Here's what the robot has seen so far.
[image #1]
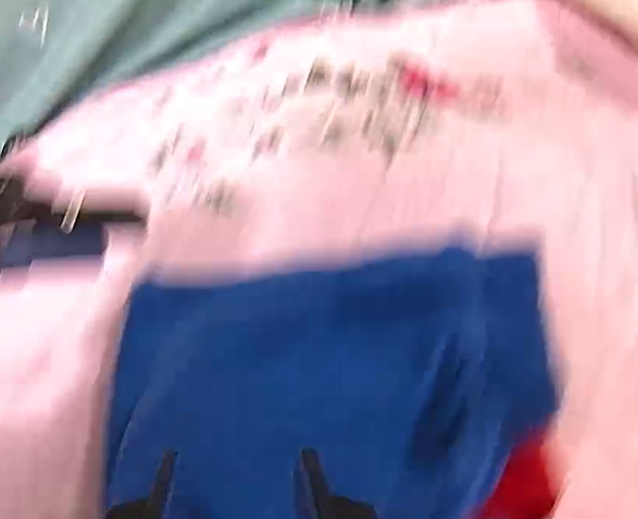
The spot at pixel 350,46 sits 0.548 metres from the camera.
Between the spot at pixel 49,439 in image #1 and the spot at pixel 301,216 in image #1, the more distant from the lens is the spot at pixel 301,216 in image #1.
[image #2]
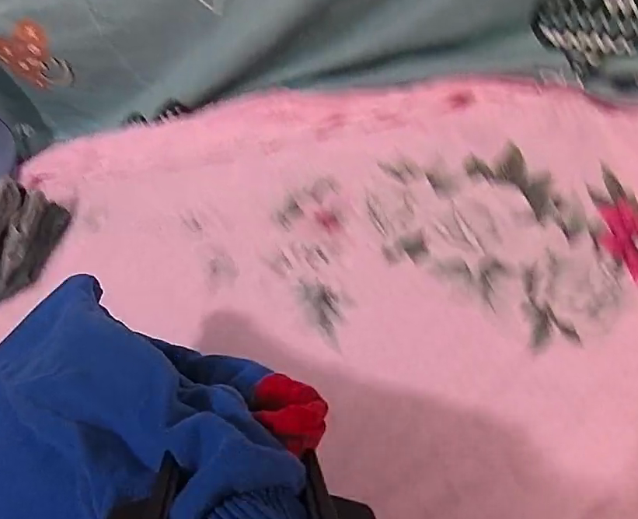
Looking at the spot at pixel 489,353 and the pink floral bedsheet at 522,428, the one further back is the spot at pixel 489,353.
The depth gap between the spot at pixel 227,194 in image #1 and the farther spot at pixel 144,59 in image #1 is 0.178 metres.
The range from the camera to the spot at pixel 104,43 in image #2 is 0.571 metres.
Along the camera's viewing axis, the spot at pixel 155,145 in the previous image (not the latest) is 0.498 metres out.
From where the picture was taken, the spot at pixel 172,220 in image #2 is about 0.469 metres away.
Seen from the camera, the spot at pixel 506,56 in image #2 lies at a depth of 0.458 metres.
